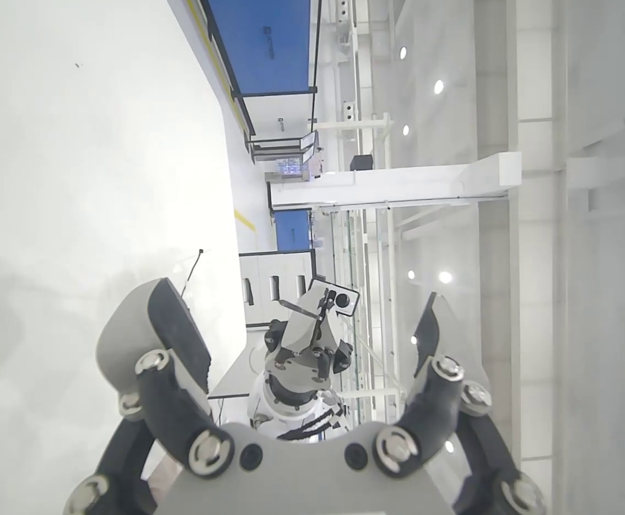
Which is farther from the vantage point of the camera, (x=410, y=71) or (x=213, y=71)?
(x=410, y=71)

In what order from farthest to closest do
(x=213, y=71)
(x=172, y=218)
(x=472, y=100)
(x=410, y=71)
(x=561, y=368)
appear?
(x=410, y=71) → (x=472, y=100) → (x=561, y=368) → (x=213, y=71) → (x=172, y=218)

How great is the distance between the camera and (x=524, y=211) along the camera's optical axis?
3.27m

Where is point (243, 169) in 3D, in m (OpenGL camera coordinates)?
(-0.813, 1.023, -2.990)

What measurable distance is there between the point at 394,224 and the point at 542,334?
3.00 m

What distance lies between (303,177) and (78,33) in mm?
4066

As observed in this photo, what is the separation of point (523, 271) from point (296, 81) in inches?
137.82

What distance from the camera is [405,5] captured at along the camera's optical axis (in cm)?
500.1

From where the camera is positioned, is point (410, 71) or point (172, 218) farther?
point (410, 71)

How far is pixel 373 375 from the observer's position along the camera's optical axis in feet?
17.08

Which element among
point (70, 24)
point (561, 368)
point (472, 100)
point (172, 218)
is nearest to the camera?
point (70, 24)

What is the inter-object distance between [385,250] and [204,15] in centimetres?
440.7

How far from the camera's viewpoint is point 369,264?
17.719 ft

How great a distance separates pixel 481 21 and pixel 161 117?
530.1 cm

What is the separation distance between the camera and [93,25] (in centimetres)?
20.8

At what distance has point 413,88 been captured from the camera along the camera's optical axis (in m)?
4.81

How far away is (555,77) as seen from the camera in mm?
3279

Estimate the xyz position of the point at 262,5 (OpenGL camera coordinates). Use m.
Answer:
(-0.388, 1.902, -2.011)

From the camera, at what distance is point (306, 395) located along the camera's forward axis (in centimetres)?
27.1

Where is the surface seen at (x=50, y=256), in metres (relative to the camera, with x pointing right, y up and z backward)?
(-0.170, 0.001, -0.153)

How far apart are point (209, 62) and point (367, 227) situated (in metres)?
3.97

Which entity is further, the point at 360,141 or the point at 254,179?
the point at 360,141

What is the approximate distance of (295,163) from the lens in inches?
160.91
